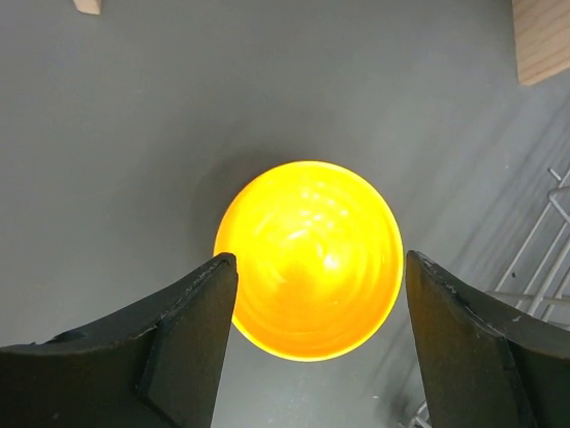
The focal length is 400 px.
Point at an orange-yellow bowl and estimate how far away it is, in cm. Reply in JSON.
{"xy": [310, 232], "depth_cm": 28.9}
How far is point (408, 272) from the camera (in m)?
0.14
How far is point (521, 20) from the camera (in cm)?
39.3
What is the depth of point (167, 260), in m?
0.27
